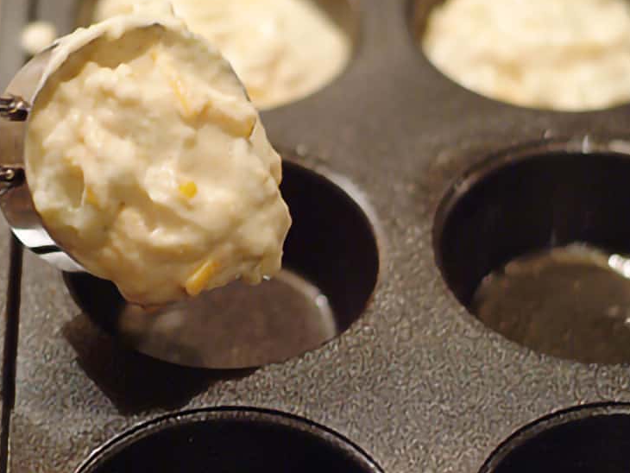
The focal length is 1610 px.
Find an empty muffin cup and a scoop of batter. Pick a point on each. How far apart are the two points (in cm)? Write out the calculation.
Empty muffin cup: pixel (591, 254), depth ≈ 38.8 cm
Scoop of batter: pixel (154, 160), depth ≈ 29.7 cm
Difference across the image ≈ 10.2 cm
Depth difference = 38.8 - 29.7 = 9.1 cm
Distance = √(difference across the image² + depth difference²) = √(10.2² + 9.1²) = 13.7 cm
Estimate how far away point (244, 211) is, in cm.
29.8
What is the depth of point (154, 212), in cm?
29.6
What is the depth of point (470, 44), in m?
0.42
